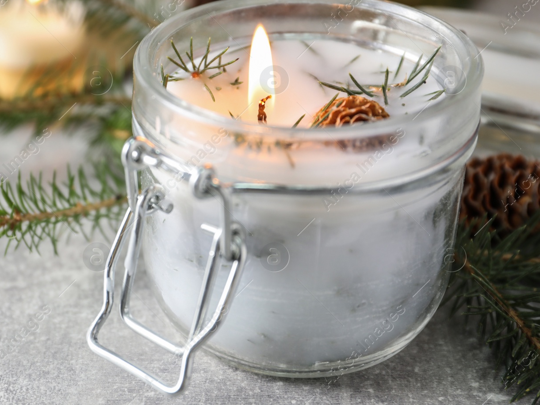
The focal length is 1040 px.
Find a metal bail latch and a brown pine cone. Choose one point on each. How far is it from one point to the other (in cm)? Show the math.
Metal bail latch: at (134, 233), depth ~ 28.1 cm
Brown pine cone: at (352, 116), depth ~ 26.8 cm
Offset across the image ~ 6.5 cm
Depth offset = 28.1 - 26.8 = 1.3 cm
Total distance = sqrt(offset across the image**2 + depth offset**2) = sqrt(6.5**2 + 1.3**2) = 6.6 cm
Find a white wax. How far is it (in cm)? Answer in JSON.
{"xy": [305, 82], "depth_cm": 29.5}
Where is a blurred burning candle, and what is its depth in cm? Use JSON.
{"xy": [28, 41], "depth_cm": 44.8}
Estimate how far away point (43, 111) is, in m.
0.39
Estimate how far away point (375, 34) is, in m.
0.32
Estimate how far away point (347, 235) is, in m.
0.26
